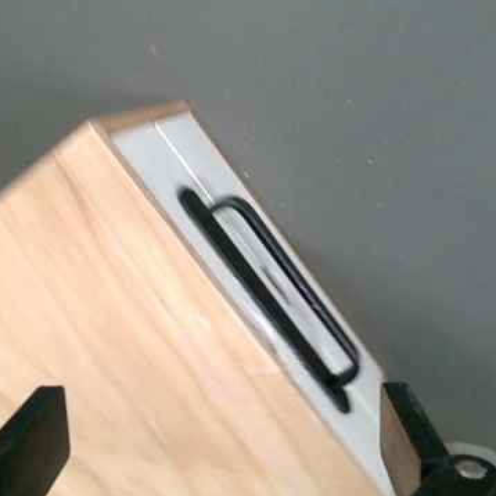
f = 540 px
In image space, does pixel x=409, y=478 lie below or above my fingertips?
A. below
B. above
A
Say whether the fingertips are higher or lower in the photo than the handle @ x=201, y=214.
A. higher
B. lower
B
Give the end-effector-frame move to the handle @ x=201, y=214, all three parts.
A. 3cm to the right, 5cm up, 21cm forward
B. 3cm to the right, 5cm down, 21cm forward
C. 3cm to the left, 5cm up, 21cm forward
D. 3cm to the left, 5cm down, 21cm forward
C
